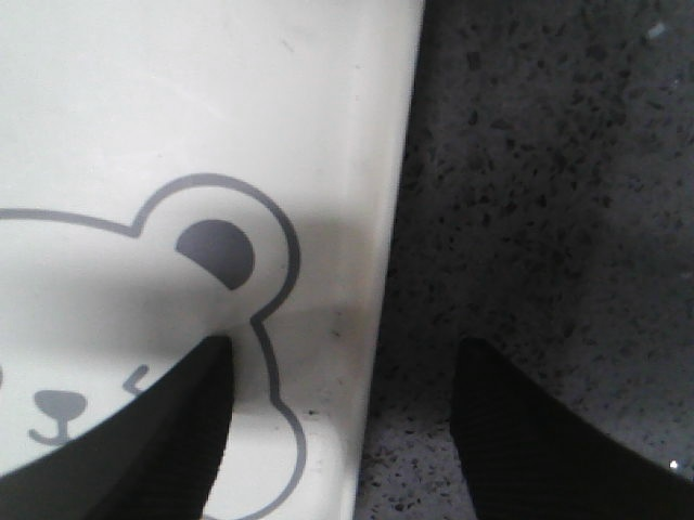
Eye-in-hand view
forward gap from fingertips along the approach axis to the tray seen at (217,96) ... 0.3 inches
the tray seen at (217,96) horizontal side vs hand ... left
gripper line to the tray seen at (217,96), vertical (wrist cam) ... up: 2.3 inches
